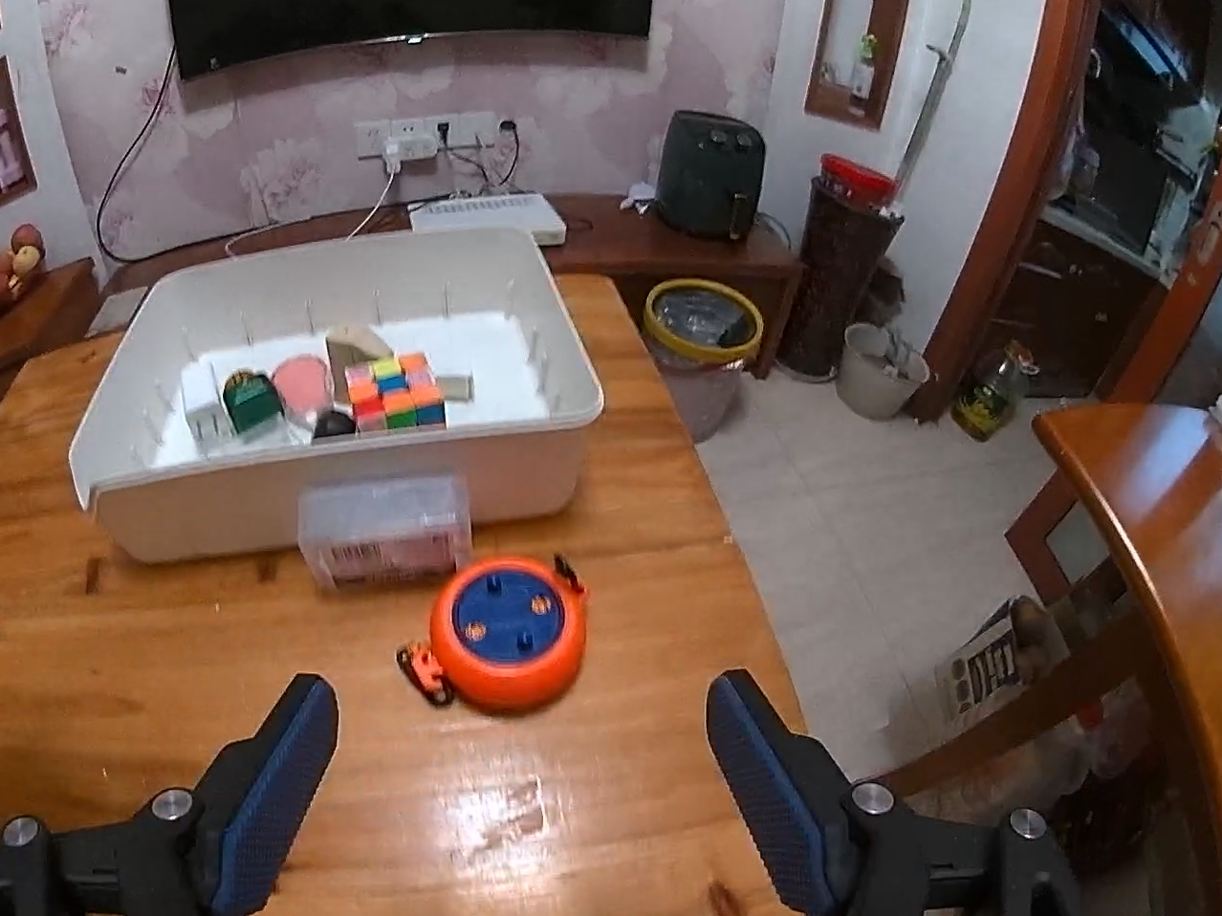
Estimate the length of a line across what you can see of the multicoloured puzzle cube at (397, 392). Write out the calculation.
Physical size ≈ 5.7 cm
Edge pixels: (347, 397), (440, 388)
Apparent size = √((440 − 347)² + (397 − 388)²) = 93 px
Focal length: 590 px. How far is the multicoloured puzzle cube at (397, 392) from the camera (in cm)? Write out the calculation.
Depth = focal length × physical size / apparent size = 590 × 5.7 / 93 = 36.2 cm
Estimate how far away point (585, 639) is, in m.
0.310
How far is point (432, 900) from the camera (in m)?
0.224
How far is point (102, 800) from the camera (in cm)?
23.1
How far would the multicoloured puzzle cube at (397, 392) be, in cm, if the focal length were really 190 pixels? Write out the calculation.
Depth = focal length × physical size / apparent size = 190 × 5.7 / 93 = 11.6 cm
